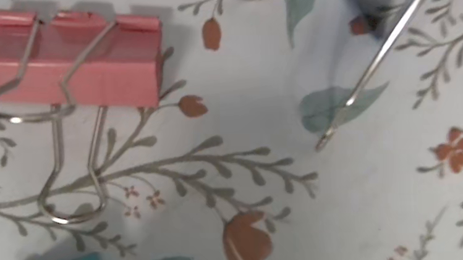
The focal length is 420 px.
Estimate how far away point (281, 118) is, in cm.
13.2
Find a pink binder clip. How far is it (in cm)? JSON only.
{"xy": [25, 68], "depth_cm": 11.1}
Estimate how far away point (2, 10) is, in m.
0.124
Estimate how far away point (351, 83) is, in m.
0.136
